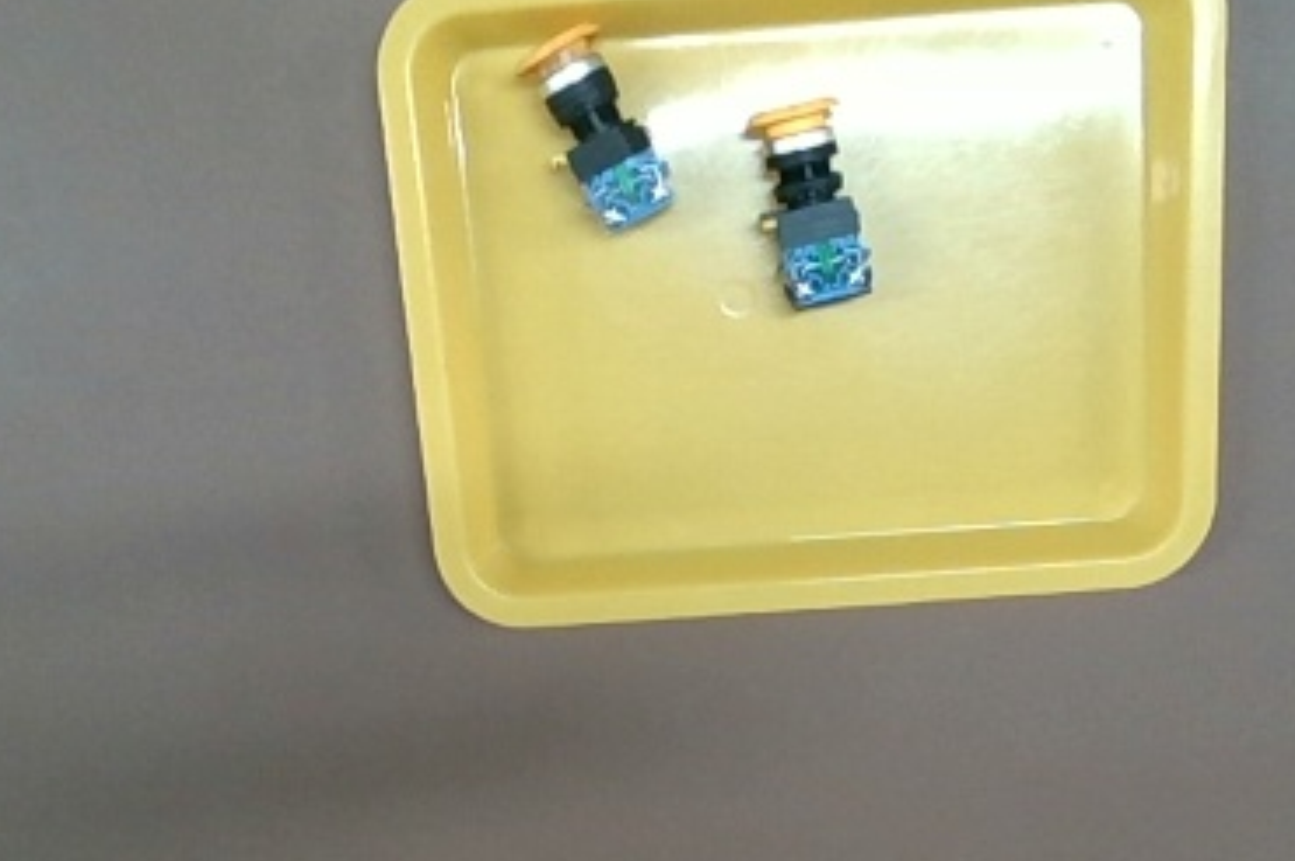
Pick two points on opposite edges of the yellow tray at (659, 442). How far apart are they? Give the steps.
True span ≈ 33.1 cm
Edge pixels: (407, 310), (1220, 246)
Span in pixels = √((1220 − 407)² + (310 − 246)²) = 816 px
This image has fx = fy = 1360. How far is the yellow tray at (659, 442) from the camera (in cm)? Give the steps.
Depth = focal length × true span ÷ span in pixels = 1360 × 33.1 ÷ 816 = 55.2 cm
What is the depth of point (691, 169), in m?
0.564
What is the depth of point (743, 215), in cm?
56.8
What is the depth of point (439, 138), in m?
0.553
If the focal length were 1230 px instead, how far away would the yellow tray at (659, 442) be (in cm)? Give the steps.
Depth = focal length × true span ÷ span in pixels = 1230 × 33.1 ÷ 816 = 49.9 cm
